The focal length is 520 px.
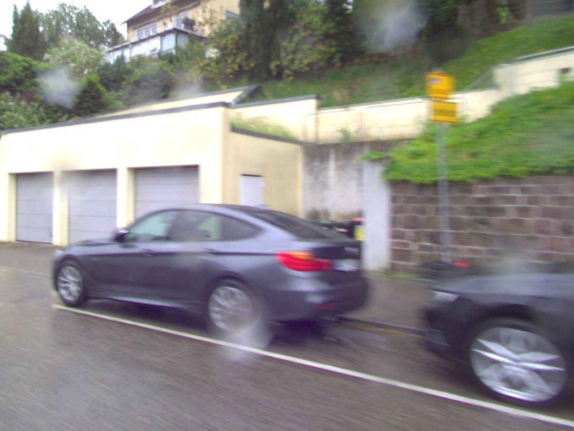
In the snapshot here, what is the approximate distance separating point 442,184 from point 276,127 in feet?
21.8

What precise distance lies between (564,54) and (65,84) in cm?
1589

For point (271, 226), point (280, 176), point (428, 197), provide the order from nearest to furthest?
point (271, 226) → point (428, 197) → point (280, 176)

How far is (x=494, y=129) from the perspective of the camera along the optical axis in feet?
37.1

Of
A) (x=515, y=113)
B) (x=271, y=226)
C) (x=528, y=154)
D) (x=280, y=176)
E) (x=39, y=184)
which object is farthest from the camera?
(x=39, y=184)

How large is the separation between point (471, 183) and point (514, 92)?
3390 millimetres

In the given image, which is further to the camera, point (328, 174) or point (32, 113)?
point (32, 113)

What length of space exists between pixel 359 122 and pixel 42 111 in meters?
11.3

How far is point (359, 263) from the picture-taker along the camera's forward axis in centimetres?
624

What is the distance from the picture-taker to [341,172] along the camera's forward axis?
15.1 metres

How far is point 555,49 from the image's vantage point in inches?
495

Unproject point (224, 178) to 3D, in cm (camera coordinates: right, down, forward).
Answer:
(-149, -87, 1242)

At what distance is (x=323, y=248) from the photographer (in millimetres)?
5671

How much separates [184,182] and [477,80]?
8388 mm

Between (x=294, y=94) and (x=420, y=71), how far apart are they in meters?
4.23

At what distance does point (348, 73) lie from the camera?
19.3 m

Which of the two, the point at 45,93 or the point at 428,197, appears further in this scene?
the point at 45,93

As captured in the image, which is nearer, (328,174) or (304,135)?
(328,174)

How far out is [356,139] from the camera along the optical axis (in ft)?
52.8

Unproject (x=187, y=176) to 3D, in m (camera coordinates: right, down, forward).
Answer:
(-2.55, -0.97, 13.20)

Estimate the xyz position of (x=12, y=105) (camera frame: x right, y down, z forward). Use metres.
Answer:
(-9.93, -3.87, 17.55)

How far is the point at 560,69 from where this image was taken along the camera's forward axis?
13241 mm

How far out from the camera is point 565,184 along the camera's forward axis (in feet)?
29.5
